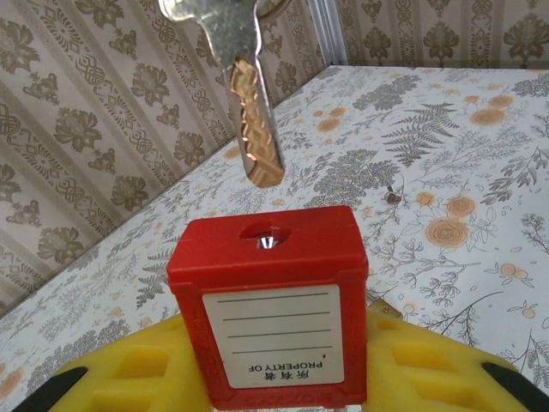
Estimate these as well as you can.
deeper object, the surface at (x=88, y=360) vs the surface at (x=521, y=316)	surface at (x=521, y=316)
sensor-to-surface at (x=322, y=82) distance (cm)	72.3
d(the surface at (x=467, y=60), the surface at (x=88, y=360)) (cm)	73.5
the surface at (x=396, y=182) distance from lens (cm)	42.4
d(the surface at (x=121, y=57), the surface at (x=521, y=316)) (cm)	62.1
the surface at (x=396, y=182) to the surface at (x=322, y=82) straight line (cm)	38.6
